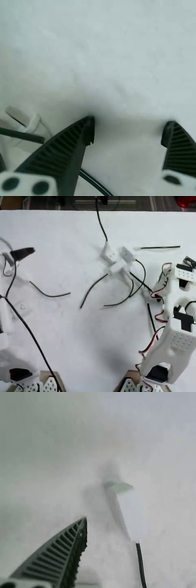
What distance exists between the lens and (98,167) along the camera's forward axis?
17.6 cm

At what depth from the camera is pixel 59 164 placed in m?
0.088

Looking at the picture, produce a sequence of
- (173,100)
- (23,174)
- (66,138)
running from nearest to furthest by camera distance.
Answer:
1. (23,174)
2. (66,138)
3. (173,100)

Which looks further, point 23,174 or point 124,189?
point 124,189

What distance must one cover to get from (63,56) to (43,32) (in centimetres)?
2.1

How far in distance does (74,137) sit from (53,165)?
2.7 centimetres

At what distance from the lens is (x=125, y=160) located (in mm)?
170

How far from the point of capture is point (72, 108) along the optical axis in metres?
0.152

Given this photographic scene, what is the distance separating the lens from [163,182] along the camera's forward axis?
0.249 feet

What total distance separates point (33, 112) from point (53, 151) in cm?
6.8

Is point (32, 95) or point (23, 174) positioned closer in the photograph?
point (23, 174)

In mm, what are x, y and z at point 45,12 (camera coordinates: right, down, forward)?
(-34, -56, 123)

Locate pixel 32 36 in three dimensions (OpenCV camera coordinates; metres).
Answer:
(-0.046, -0.043, 0.130)

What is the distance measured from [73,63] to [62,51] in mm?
12

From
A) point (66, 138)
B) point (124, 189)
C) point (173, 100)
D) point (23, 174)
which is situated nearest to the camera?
point (23, 174)

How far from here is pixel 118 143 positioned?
163 millimetres

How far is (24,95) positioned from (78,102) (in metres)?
0.044

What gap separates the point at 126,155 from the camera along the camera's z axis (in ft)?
0.551

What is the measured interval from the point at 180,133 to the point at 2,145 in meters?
0.147

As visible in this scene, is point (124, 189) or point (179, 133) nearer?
point (179, 133)

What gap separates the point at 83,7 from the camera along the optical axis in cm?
12.0

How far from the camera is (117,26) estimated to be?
0.123 meters

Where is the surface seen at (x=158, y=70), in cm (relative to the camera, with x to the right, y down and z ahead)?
(4.3, -2.0, 13.4)
